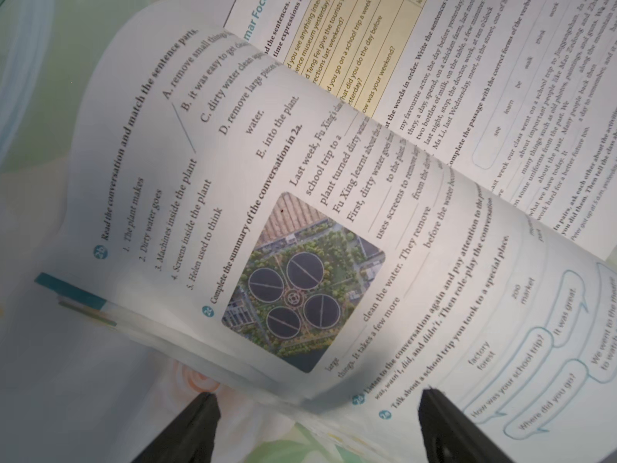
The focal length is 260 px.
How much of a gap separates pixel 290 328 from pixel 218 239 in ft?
0.16

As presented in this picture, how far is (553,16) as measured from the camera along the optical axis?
13.3 cm

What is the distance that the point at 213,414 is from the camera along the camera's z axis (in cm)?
8.8

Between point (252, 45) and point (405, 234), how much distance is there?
0.394 feet

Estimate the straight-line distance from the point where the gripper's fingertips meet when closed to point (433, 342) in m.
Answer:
0.05

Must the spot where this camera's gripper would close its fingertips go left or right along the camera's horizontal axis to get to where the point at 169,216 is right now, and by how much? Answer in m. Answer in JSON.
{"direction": "left", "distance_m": 0.065}

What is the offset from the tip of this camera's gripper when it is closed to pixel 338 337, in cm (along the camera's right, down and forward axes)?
(0.9, -0.8, 2.2)

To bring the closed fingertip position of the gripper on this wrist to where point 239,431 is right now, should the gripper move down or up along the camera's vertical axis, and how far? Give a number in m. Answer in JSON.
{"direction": "down", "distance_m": 0.060}

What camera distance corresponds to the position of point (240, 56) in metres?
0.13

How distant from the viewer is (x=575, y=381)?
10.3 cm

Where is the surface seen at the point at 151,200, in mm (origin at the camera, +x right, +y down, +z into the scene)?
(-68, -13, 118)

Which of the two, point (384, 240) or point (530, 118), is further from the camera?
point (530, 118)

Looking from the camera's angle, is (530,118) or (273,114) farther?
(530,118)

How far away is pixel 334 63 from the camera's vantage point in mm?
140

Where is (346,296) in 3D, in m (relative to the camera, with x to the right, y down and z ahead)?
(0.016, 0.026, 0.109)

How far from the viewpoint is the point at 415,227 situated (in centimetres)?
10.6

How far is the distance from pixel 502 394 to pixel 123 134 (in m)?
0.20

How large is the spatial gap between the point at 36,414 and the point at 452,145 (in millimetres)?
276

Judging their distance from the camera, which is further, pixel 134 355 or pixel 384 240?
pixel 134 355

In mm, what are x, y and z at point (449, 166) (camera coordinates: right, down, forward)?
(77, -33, 137)

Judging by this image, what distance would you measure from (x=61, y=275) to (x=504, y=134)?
0.25m

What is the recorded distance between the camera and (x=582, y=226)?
0.445 feet

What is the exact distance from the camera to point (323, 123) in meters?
0.12

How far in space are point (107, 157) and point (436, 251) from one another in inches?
6.04

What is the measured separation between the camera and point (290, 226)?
10.7 cm
